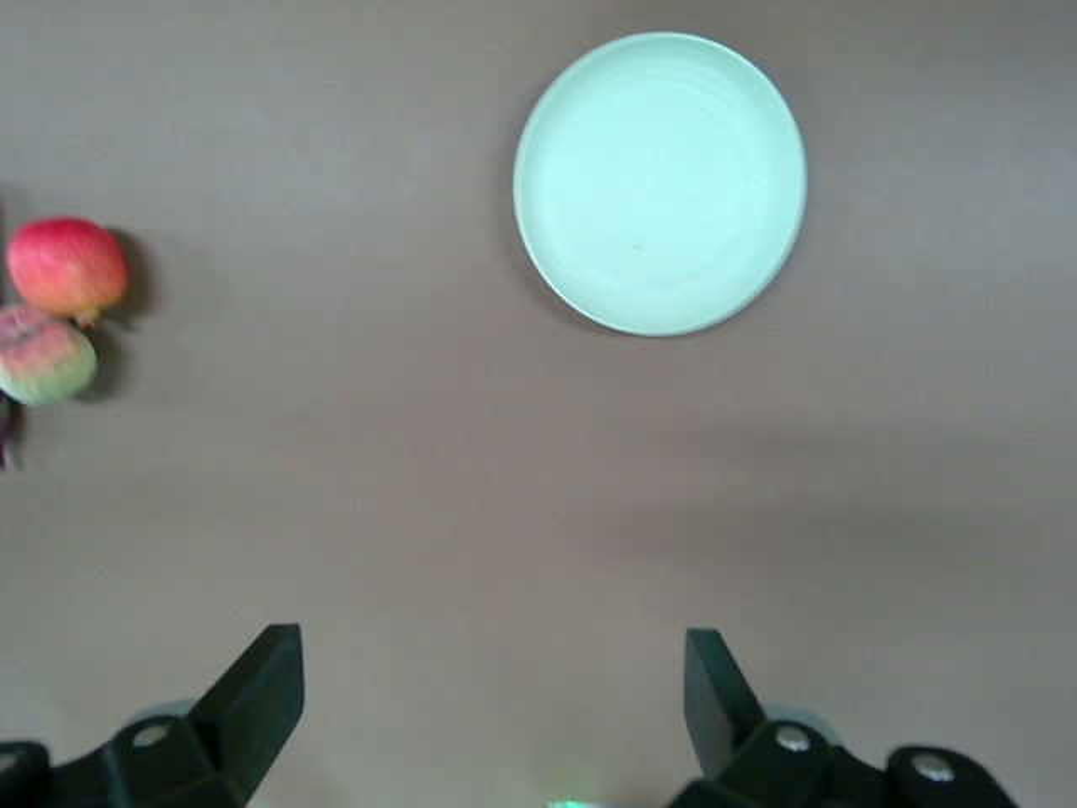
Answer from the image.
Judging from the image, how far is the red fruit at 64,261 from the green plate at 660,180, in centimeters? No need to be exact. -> 46 centimeters.
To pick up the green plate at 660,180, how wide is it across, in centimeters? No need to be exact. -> 23 centimeters.
